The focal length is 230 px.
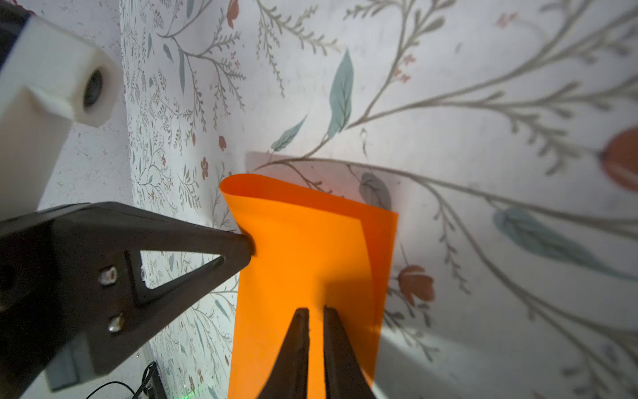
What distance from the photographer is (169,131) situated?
0.794 ft

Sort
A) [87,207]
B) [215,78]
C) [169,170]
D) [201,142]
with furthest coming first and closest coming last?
[169,170]
[201,142]
[215,78]
[87,207]

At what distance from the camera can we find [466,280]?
2.44 inches

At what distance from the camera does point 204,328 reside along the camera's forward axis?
0.715 feet

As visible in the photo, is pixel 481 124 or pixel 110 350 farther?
pixel 110 350

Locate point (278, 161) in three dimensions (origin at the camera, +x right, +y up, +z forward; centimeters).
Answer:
(-2.1, 1.8, 11.5)

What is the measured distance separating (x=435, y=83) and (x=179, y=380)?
0.43m

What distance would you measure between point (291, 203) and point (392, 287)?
53 millimetres

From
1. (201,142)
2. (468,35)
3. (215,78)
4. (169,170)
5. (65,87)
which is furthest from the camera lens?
(169,170)

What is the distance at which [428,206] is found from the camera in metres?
0.07

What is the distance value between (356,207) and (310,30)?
0.233ft

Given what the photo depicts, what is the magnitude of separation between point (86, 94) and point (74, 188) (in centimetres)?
52.9

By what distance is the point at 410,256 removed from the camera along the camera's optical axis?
7.2cm

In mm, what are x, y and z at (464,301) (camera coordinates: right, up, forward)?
(40, -27, 63)

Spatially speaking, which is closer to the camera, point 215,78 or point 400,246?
point 400,246

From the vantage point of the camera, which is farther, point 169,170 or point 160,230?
point 169,170

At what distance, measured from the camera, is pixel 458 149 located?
0.197 feet

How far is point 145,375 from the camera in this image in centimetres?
42.4

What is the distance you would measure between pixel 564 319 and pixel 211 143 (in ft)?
0.63

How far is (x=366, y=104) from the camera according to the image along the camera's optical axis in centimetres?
7.7

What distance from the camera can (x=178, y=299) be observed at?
11.8 centimetres

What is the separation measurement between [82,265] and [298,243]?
8.7 centimetres

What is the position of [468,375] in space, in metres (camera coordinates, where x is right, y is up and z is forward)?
(0.042, -0.046, 0.064)
